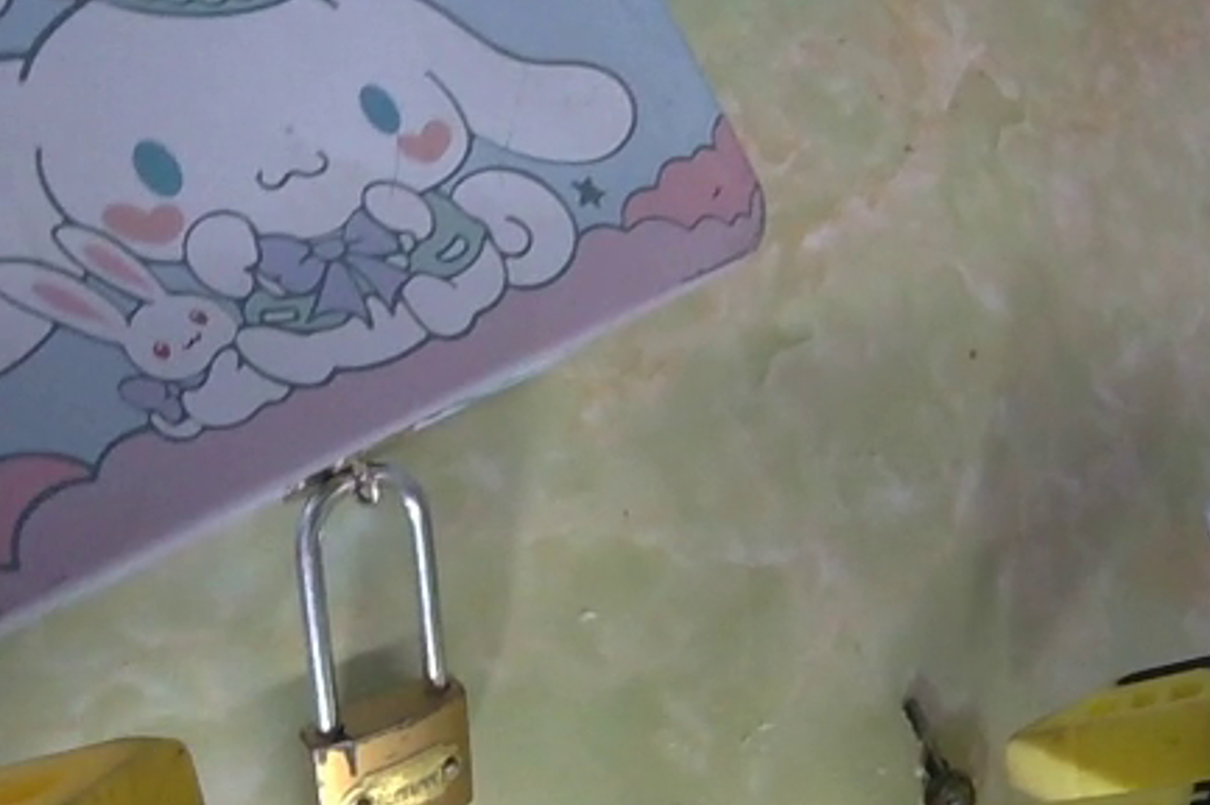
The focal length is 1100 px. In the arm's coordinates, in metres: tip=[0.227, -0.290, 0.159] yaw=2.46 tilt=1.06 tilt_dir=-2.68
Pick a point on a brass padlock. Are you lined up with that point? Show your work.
Brass padlock: at (387, 761)
Where the gripper would land, going straight down: (311, 783)
Offset right in the image ≈ 0.013 m
Offset up in the image ≈ 0.005 m
Image right, in the arm's axes = (cos(yaw), sin(yaw)) = (cos(2.46), sin(2.46)) = (-0.777, 0.630)
Image up, in the arm's axes = (-sin(yaw), cos(yaw)) = (-0.630, -0.777)
Move = offset right × image right + offset up × image up = 0.013 × (-0.777, 0.630) + 0.005 × (-0.630, -0.777) = (-0.013, 0.004) m
New position = tip + move = (0.227, -0.290) + (-0.013, 0.004) = (0.214, -0.286) m
Length of the move = √((-0.013)² + 0.004²) = 0.014 m
Lined up (within 0.02 m)? 0.014 < 0.02, so yes
